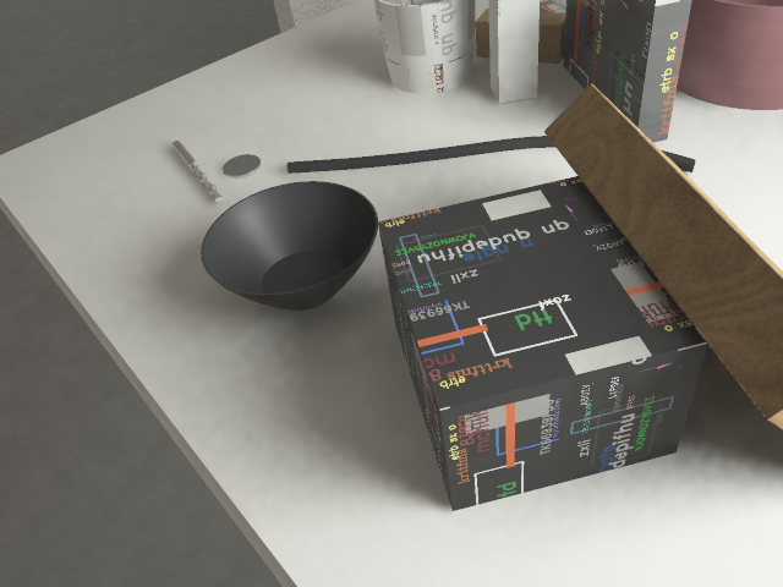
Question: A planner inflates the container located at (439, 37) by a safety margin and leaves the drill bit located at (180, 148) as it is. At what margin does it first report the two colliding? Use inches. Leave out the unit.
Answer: 5.9

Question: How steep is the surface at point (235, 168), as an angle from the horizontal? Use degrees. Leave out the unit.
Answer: 0

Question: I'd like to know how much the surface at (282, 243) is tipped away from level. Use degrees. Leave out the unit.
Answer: 51

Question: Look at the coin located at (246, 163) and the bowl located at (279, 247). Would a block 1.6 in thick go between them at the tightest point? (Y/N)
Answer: Y.

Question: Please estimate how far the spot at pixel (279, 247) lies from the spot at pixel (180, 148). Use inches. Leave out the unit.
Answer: 5.6

